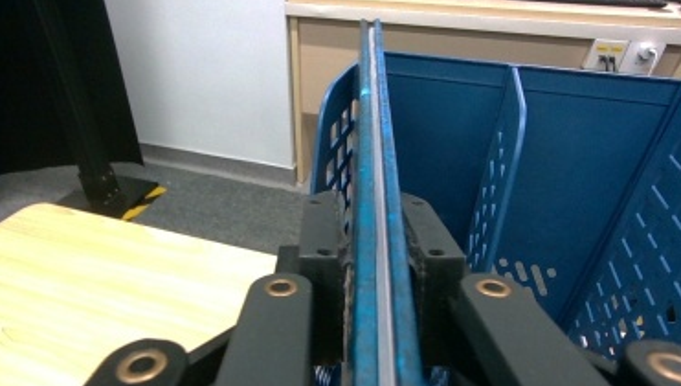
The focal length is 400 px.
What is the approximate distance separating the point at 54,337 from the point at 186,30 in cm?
134.3

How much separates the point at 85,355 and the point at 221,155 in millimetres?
1432

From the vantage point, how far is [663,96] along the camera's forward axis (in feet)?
0.69

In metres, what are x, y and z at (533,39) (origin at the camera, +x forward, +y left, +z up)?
(1.201, -0.570, 0.454)

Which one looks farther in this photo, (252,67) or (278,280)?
(252,67)

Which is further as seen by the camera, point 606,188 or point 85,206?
point 85,206

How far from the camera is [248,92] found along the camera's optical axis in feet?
5.02

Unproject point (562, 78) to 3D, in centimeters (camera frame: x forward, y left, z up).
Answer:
(22.0, -12.0, 6.2)

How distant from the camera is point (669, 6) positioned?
4.040ft

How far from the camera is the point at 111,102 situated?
1.39 m

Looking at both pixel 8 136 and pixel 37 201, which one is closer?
pixel 8 136

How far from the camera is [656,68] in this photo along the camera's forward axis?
117.3cm

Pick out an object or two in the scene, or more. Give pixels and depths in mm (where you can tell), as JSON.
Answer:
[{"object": "thin blue book", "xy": [377, 254]}, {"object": "dividers", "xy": [503, 162]}, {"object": "perforated end wall", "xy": [334, 151], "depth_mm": 209}]

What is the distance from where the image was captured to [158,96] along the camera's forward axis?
1.65m

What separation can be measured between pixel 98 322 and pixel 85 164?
4.220ft

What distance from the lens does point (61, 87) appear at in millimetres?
1278

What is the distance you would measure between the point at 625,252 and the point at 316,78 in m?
1.32

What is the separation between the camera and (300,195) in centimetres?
160.9
